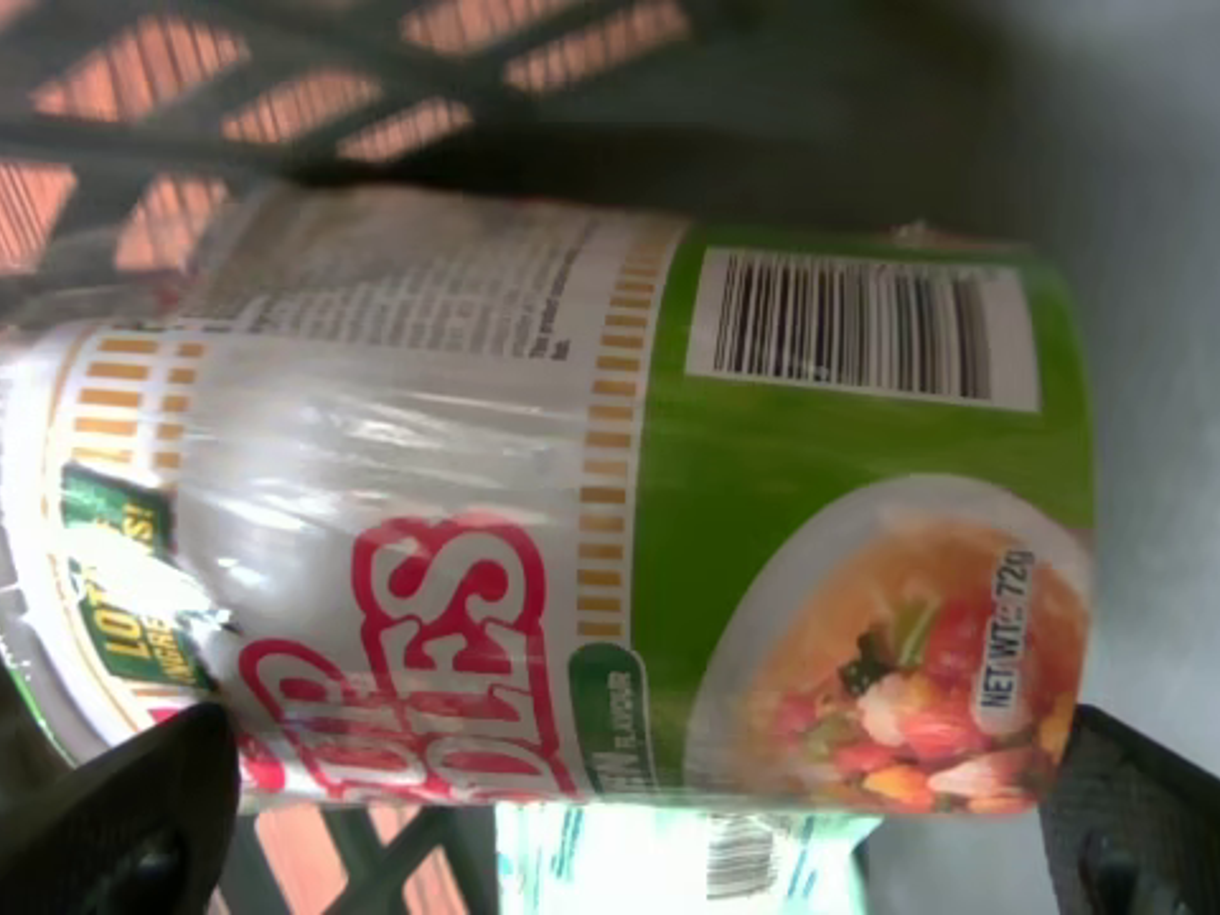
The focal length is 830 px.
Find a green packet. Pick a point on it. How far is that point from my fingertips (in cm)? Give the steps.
Where the fingertips would meet: pixel (619, 752), depth ≈ 9.5 cm
Green packet: pixel (601, 855), depth ≈ 14.5 cm
Forward = object depth - fingertip depth = 14.5 - 9.5 = 5.0 cm
Right of the fingertips ≈ -0.4 cm
Down from the fingertips ≈ 3.6 cm
Straight-line distance = sqrt(forward^2 + right^2 + down^2) = sqrt(5.0^2 + (-0.4)^2 + 3.6^2) = 6.2 cm
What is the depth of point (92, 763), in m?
0.075
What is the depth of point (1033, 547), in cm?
7.8
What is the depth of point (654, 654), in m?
0.083
